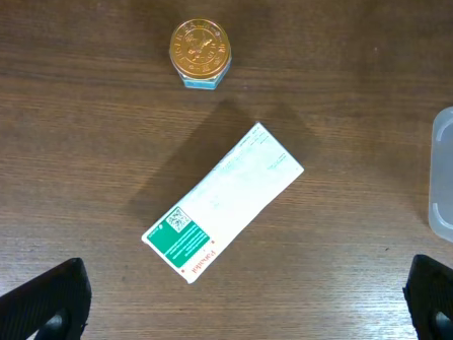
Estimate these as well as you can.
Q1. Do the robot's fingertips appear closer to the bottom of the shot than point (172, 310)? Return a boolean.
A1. False.

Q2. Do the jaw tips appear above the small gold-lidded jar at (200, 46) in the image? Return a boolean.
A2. False.

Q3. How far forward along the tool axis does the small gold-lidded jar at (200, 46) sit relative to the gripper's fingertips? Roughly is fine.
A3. 6 in.

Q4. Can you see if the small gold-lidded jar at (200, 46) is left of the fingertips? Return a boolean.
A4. True

